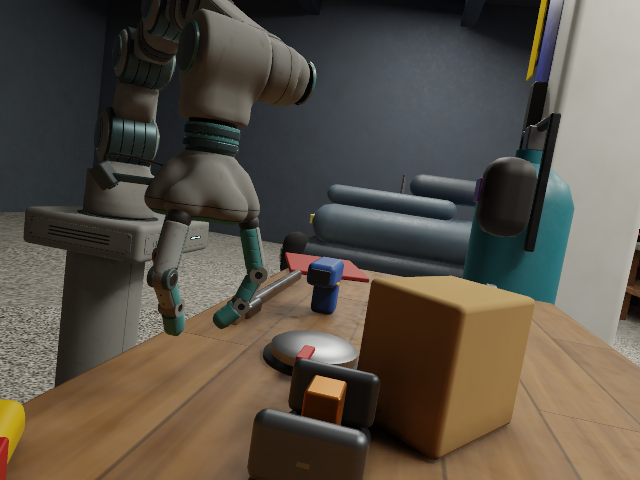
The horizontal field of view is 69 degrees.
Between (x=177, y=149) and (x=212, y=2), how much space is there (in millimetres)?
8115

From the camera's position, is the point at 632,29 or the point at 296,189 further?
the point at 296,189

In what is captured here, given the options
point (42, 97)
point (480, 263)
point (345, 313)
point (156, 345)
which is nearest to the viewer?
point (156, 345)

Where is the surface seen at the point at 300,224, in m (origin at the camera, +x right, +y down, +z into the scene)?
(-0.335, -0.267, 7.935)

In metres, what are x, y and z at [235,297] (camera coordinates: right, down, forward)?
(-0.099, 0.067, 0.541)

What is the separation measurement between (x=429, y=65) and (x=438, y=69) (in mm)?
156

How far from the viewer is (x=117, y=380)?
1.762ft

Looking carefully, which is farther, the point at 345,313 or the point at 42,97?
the point at 42,97

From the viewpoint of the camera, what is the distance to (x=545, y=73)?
290.9 centimetres

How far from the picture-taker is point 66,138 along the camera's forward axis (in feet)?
25.871

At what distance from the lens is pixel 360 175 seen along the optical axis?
766.8cm

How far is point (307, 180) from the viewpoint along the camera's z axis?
785.2 cm

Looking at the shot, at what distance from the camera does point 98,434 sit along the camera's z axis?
0.427 m

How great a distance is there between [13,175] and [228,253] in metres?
3.661

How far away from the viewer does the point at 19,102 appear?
686.6 centimetres

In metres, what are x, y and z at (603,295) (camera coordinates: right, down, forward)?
(1.528, 0.299, 2.487)

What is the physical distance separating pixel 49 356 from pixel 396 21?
6974 mm

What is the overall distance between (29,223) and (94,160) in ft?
28.087

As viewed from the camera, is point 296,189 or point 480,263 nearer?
point 480,263

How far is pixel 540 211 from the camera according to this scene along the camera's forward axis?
197.8 cm

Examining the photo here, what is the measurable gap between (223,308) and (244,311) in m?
0.024

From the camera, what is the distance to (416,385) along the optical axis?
47.9 cm

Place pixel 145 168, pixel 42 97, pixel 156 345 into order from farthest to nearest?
pixel 42 97, pixel 145 168, pixel 156 345
